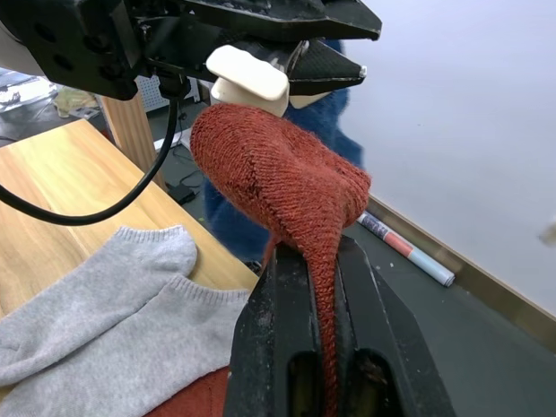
Which is farther from the spot the photo was taken from, the red sock at (281,176) or the point at (89,58)? Use a full sentence.
=> In terms of distance to the camera, between the red sock at (281,176) and the point at (89,58) the larger belongs to the point at (89,58).
Say which is nearer to the lens: the point at (18,382) or the point at (378,288). Use a full sentence.
=> Of the point at (18,382) and the point at (378,288), the lower depth value goes to the point at (378,288).
I'd like the distance from the camera to the point at (370,21). Roughly is fine. Use a full sentence.
=> The point at (370,21) appears at a camera distance of 0.11 metres.
